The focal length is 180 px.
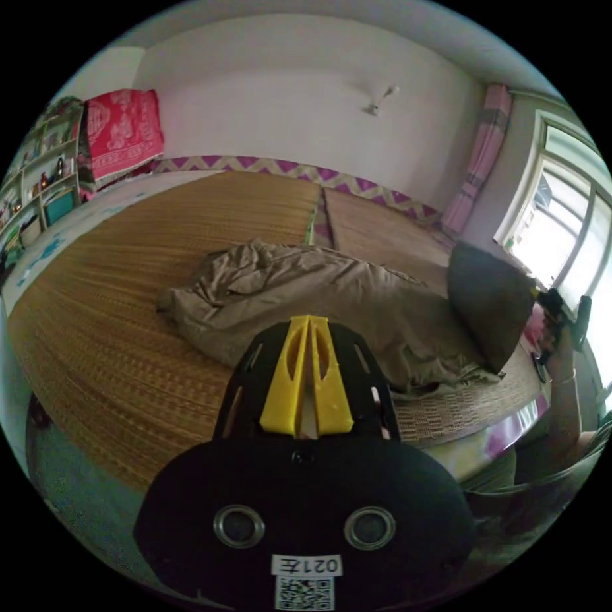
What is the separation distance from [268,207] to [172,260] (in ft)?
1.83

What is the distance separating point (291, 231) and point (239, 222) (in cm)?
20.7

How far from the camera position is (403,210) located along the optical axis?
5.569 feet

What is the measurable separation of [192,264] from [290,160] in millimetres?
1556

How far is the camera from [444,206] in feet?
5.14

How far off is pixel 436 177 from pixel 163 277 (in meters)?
2.36

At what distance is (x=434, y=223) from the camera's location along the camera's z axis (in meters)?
1.68

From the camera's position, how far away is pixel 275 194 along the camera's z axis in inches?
39.36

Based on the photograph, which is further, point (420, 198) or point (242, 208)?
point (420, 198)

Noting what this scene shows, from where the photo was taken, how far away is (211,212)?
0.68 metres

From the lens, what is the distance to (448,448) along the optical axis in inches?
10.07

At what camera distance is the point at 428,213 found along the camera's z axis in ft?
5.46

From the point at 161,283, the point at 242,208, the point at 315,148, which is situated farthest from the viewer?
the point at 315,148

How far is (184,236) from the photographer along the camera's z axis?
526mm

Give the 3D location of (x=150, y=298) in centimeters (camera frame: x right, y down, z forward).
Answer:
(-36.1, -2.1, 34.2)

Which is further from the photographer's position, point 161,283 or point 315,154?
point 315,154

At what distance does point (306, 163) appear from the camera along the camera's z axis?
1435mm

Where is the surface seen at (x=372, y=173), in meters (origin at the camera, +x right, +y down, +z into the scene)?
(0.643, -1.305, 1.481)

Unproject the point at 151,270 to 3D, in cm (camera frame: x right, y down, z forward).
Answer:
(-42.0, -9.9, 39.5)

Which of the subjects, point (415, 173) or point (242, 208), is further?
point (415, 173)

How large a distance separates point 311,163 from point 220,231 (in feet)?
4.61

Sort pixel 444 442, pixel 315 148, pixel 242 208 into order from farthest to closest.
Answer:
pixel 315 148 → pixel 242 208 → pixel 444 442

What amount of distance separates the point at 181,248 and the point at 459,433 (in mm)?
902
